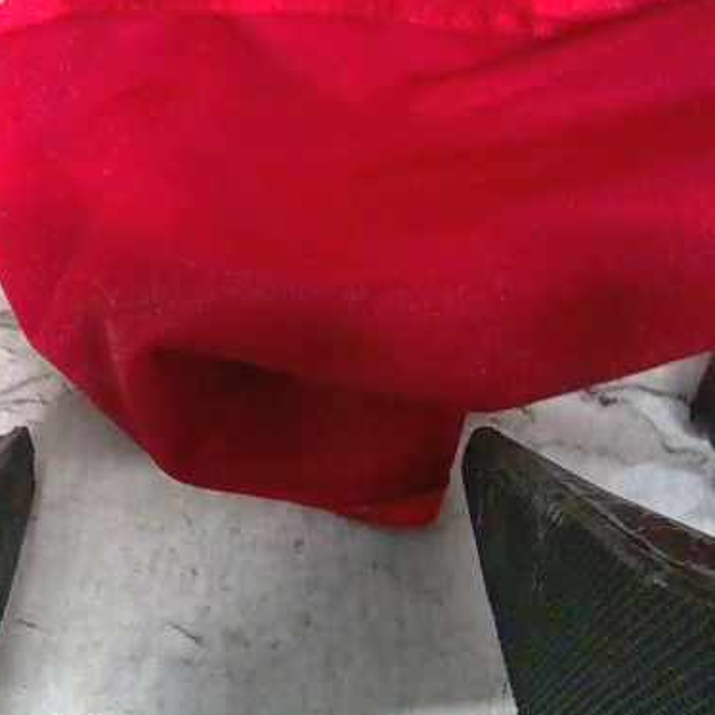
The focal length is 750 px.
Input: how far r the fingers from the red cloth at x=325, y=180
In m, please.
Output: 0.056
